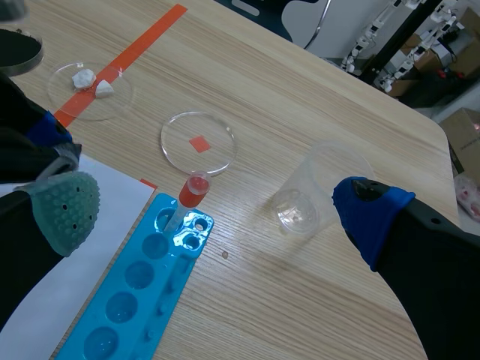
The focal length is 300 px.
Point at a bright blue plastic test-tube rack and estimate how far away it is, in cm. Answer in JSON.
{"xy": [139, 296], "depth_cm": 19.1}
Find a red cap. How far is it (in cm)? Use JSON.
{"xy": [193, 193], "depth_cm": 14.9}
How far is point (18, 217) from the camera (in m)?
0.07
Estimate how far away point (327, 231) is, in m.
0.36
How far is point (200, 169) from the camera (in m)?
0.34
